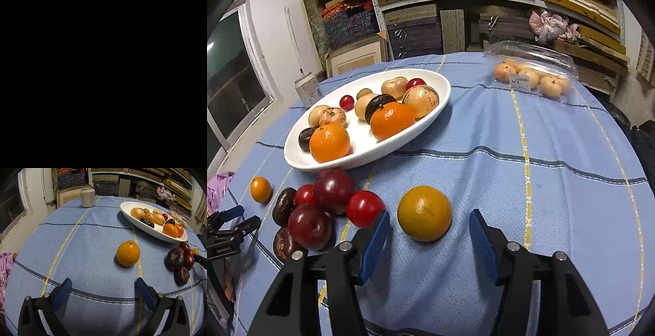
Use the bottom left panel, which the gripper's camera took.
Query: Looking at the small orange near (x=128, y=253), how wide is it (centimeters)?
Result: Just about 3.7 cm.
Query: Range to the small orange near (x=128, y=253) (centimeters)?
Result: I'd estimate 10.6 cm.
